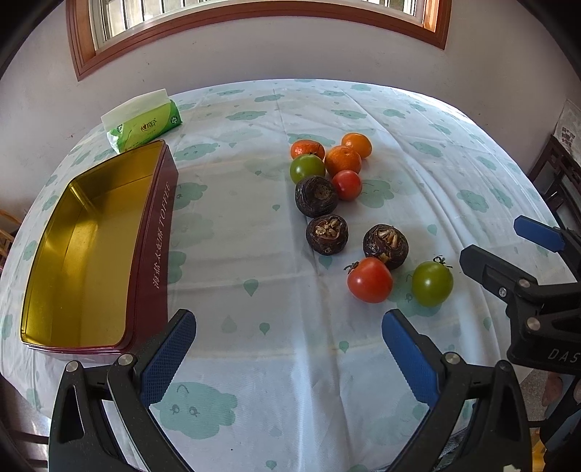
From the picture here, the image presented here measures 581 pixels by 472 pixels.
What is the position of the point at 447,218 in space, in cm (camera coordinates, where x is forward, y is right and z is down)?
(21.3, 18.6, -3.3)

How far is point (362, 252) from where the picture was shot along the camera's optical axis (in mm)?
188

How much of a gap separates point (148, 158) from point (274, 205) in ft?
0.597

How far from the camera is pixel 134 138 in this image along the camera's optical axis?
0.936 feet

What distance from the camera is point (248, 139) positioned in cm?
29.4

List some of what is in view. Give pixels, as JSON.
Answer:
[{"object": "toffee tin", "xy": [90, 250]}]

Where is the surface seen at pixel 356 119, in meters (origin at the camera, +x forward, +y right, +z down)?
(0.343, 0.120, -0.228)

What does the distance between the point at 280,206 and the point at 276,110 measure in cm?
25.3

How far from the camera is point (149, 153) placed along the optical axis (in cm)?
22.4

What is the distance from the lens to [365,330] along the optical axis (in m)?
0.151

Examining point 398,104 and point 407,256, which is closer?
point 407,256

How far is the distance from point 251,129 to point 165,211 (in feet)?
0.657

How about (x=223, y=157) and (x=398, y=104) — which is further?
(x=398, y=104)

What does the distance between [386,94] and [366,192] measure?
466 millimetres

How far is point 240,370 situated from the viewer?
0.135 m

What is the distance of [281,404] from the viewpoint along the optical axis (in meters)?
0.122

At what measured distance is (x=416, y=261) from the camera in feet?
0.602

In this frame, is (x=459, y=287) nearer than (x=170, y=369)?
No
